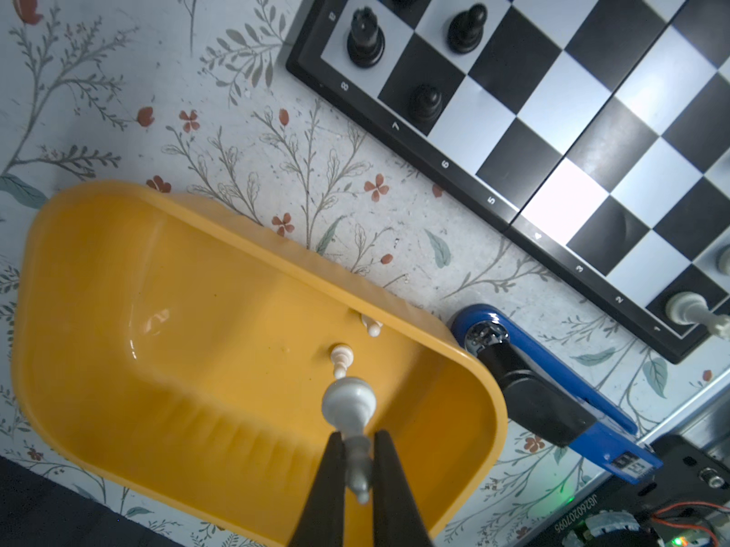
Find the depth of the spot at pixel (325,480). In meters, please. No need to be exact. 0.07 meters
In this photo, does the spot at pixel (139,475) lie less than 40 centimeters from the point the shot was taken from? yes
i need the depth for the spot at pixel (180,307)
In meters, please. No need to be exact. 0.21 meters
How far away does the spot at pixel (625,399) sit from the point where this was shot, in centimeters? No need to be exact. 22 centimeters
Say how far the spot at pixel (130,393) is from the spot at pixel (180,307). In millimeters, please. 67 millimeters
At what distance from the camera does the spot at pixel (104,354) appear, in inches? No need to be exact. 8 inches
